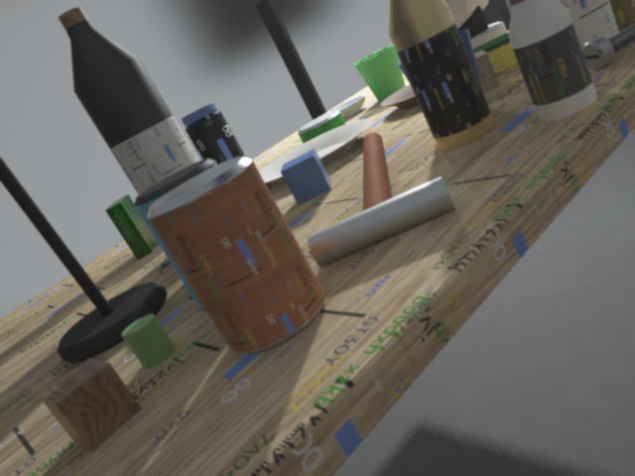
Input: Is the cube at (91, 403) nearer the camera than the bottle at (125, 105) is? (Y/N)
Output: Y
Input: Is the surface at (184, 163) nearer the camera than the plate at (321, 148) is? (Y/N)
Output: Y
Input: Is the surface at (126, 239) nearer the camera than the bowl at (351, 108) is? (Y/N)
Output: Y
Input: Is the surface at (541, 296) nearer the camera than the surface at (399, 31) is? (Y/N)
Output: N
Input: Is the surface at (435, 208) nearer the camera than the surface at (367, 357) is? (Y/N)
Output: N
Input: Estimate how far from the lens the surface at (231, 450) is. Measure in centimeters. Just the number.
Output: 27.4
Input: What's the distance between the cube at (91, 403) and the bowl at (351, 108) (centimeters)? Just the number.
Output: 85.3
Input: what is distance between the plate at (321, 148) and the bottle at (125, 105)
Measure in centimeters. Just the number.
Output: 33.9
